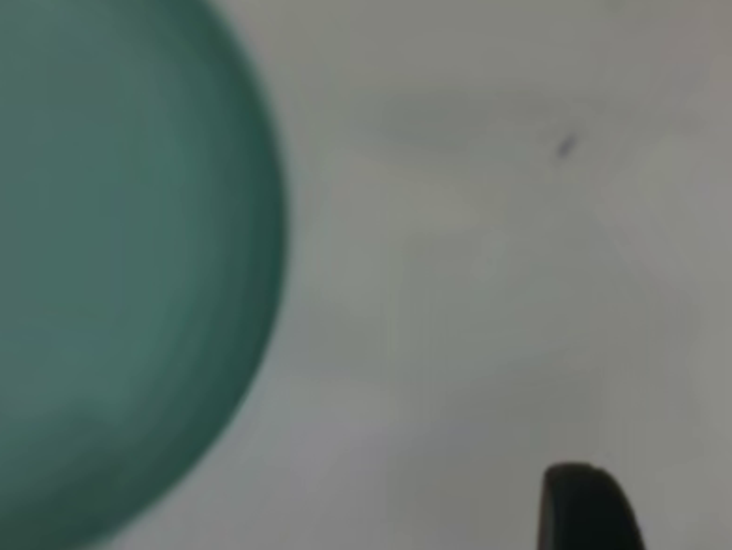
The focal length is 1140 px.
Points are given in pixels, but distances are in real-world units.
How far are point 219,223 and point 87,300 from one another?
4.8cm

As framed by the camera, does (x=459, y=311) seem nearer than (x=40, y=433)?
No

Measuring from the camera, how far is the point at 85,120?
35.0 centimetres

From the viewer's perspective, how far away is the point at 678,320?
1.509 ft

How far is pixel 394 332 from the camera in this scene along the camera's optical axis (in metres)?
0.40

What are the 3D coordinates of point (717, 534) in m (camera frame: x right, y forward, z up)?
(0.141, 0.462, -0.104)

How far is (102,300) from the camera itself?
0.35 meters

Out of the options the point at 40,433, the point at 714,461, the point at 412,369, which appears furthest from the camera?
the point at 714,461

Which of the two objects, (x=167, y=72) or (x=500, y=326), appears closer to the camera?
(x=167, y=72)

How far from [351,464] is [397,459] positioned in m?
0.02

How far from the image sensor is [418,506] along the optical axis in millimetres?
397

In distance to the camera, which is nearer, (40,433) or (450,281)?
(40,433)

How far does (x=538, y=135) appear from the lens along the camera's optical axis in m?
0.43

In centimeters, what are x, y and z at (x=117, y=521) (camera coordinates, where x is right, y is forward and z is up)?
(-7.4, 34.2, -7.4)

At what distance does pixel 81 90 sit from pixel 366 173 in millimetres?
101

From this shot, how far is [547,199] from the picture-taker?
0.43 metres

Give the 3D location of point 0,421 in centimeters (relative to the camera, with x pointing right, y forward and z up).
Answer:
(-10.5, 33.1, -4.2)

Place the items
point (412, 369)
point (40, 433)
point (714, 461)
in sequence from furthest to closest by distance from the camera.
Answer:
point (714, 461)
point (412, 369)
point (40, 433)

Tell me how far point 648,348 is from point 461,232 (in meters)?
0.10

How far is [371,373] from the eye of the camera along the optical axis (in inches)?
15.44

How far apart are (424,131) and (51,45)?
0.435 ft

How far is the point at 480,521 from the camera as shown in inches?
16.09

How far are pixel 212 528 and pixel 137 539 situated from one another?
24 mm
